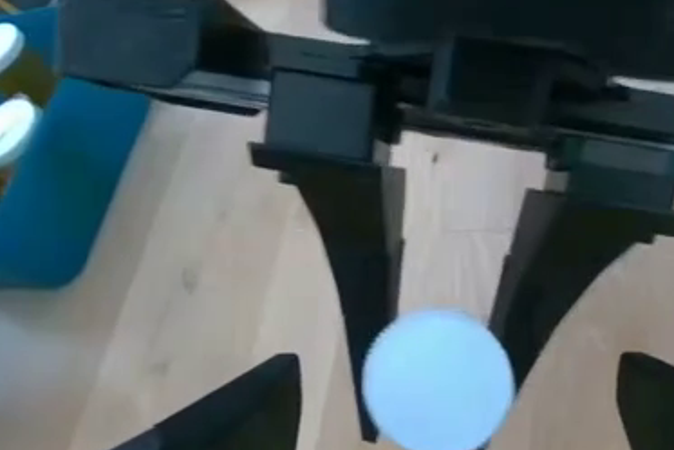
Centering the claw on the white cap at pixel [438, 371] means moving it 5 millimeters left and 6 millimeters up.
In this image, the depth of the white cap at pixel [438, 371] is roughly 100 millimeters.
